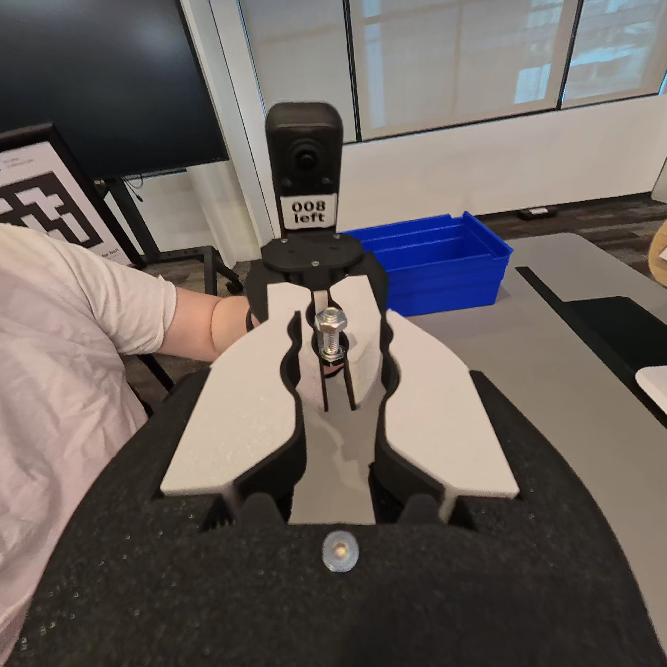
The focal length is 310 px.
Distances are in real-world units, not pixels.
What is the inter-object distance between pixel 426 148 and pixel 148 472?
9.829 feet

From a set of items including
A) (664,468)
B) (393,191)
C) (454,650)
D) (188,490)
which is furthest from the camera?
(393,191)

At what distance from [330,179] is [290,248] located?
0.175 feet

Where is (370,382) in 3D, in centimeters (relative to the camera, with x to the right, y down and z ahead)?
(1.9, 2.4, 15.3)

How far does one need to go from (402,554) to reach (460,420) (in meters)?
0.037

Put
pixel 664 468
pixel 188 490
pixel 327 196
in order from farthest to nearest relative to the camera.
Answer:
pixel 664 468
pixel 327 196
pixel 188 490

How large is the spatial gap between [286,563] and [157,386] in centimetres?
188.9

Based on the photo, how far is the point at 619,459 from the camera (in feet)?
0.965

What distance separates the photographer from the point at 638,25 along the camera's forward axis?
6.788ft

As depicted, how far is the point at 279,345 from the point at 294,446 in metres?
0.040

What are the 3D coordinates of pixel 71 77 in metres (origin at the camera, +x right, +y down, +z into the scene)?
(-1.048, -1.029, 1.280)

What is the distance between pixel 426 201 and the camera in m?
2.737

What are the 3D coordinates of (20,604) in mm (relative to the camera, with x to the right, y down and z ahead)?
(-265, 230, 268)

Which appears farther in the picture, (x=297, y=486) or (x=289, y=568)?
(x=297, y=486)

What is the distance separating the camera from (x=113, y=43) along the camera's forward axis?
1.224 meters

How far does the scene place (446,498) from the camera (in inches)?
2.40

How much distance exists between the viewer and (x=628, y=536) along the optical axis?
24.6 centimetres

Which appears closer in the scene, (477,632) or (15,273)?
(477,632)

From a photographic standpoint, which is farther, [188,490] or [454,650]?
[188,490]

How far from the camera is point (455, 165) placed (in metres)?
2.560

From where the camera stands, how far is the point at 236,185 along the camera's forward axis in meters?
2.552

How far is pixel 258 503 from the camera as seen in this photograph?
5.8 centimetres

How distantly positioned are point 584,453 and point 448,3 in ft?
9.782
